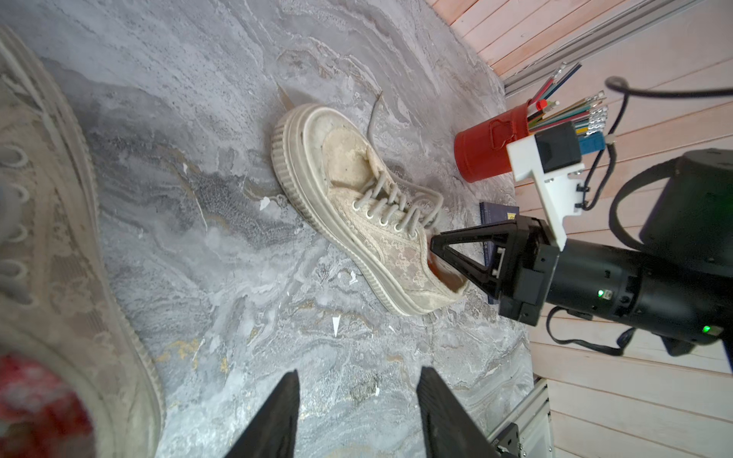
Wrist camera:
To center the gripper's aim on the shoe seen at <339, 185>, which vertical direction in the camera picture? Nudge it up.
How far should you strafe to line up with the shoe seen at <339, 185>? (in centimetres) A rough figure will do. From here, 2 cm left.
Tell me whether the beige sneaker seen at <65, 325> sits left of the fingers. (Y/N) Y
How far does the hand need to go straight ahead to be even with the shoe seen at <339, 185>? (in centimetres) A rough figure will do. Looks like 16 cm.
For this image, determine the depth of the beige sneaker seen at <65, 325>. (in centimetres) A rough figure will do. Estimated at 11 cm.
